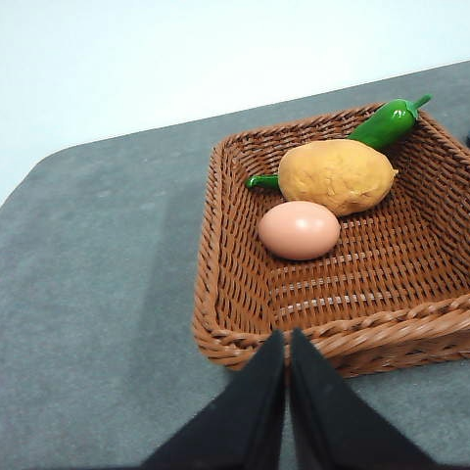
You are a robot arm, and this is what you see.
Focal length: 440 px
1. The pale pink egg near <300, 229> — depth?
It's about 31.1 centimetres away.
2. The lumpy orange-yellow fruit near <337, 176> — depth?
It's about 33.9 centimetres away.
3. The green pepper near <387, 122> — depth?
It's about 38.6 centimetres away.
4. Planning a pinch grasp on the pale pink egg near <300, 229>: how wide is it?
Just about 5.8 centimetres.
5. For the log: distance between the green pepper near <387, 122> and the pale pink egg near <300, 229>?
Around 14.3 centimetres.
